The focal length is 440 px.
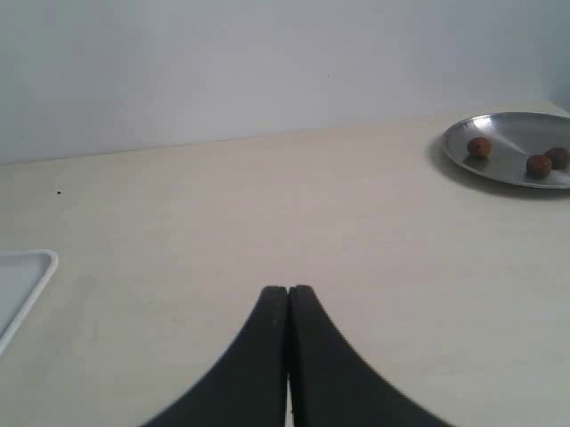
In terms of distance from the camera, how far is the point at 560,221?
1.438 feet

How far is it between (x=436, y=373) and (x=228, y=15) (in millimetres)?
494

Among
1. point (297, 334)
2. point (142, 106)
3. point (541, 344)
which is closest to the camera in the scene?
point (297, 334)

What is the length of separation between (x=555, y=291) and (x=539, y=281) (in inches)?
0.56

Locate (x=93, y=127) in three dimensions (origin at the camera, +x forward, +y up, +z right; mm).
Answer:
(665, 103, -285)

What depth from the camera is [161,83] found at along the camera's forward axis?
0.63 meters

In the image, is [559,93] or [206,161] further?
[559,93]

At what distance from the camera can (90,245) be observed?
46.6cm

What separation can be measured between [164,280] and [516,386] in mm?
295

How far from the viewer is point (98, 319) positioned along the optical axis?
377 millimetres

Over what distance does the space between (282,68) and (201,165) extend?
184mm

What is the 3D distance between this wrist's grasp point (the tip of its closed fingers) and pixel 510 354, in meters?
0.27

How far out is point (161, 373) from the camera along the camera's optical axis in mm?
327

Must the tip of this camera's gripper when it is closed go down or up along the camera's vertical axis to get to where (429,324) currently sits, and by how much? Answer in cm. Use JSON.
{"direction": "down", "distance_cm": 6.6}

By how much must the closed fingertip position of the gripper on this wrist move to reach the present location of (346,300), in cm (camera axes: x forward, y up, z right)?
(25.4, -5.5, 5.2)

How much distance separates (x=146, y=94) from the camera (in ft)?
2.10

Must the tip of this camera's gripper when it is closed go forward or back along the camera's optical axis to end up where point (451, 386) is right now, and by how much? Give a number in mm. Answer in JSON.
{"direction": "forward", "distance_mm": 179}

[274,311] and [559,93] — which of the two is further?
[559,93]

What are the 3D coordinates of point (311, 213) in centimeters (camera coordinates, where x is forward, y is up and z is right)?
(48.9, -1.9, 3.1)

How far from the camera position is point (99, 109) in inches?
25.56

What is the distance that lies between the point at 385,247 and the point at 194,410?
1.250 feet

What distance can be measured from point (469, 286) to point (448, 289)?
0.73 inches

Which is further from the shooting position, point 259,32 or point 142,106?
point 142,106

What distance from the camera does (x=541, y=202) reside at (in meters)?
0.47

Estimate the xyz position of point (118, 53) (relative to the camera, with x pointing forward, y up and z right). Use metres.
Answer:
(0.607, 0.196, -0.226)

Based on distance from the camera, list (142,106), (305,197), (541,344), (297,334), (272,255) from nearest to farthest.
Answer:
(297,334) < (541,344) < (272,255) < (305,197) < (142,106)

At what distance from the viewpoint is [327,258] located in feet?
1.38
